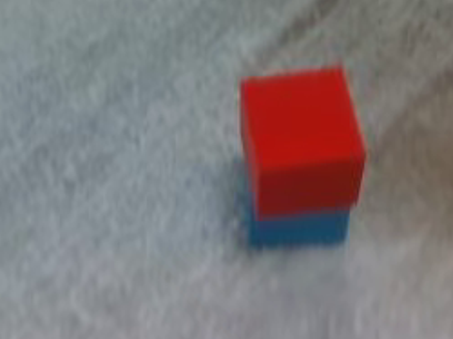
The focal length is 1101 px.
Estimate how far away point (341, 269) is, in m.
0.418
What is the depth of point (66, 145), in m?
0.465
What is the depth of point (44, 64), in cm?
49.2
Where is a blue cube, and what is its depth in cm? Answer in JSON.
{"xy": [296, 227], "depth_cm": 41.1}
